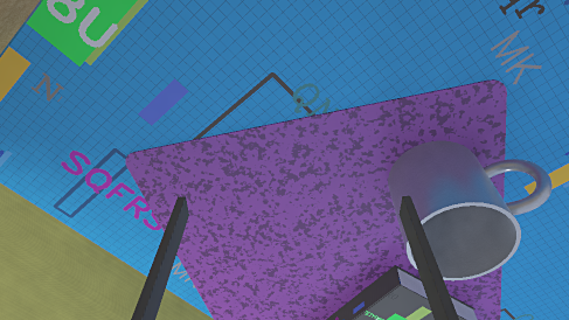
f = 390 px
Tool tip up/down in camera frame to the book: Down.
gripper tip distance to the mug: 242 millimeters.
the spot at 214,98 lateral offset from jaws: 65 millimeters to the left.
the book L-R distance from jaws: 106 millimeters to the right.
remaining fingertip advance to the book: 138 millimeters.
